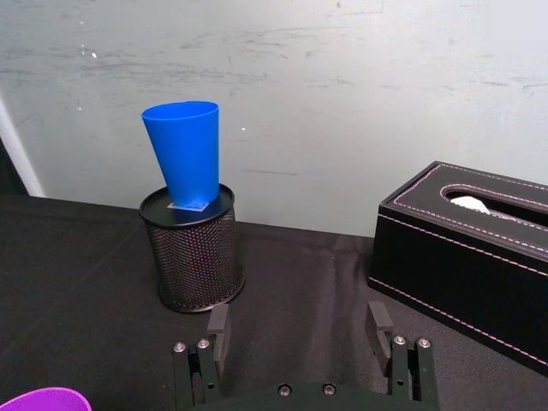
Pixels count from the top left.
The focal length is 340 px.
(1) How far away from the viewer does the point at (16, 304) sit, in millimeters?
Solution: It's about 334 mm away.
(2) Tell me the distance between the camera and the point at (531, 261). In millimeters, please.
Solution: Maybe 221 mm.
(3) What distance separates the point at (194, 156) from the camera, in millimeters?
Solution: Approximately 270 mm.
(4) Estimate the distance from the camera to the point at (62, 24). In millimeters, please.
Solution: Estimated at 684 mm.
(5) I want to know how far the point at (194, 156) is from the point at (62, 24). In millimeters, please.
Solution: My estimate is 647 mm.
